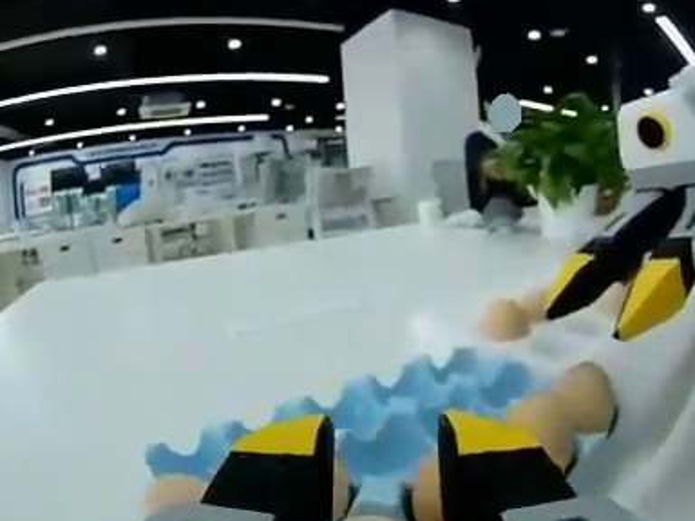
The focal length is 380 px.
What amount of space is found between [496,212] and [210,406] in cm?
95.1

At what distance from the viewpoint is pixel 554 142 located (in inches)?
27.75

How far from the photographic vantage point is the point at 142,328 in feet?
1.535

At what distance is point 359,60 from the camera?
148.13 inches

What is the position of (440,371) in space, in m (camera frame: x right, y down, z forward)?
(0.067, 0.083, 0.269)

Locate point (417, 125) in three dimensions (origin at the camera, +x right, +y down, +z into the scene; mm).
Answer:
(638, -1248, 3371)

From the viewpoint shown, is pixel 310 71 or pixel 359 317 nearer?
pixel 359 317

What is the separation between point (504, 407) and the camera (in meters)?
0.206

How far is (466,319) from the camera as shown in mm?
339

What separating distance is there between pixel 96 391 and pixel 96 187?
223.55 inches

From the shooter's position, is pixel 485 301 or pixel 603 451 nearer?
pixel 603 451

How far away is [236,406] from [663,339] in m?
0.353

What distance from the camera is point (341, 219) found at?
10.142ft

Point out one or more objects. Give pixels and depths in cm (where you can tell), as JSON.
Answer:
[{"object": "blue egg tray", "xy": [408, 389]}, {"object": "potted plant", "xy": [551, 156], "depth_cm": 69.9}]

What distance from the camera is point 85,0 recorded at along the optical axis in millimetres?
2270

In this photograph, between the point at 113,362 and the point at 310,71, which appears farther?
the point at 310,71

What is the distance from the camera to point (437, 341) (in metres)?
0.317

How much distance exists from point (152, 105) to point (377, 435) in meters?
6.175
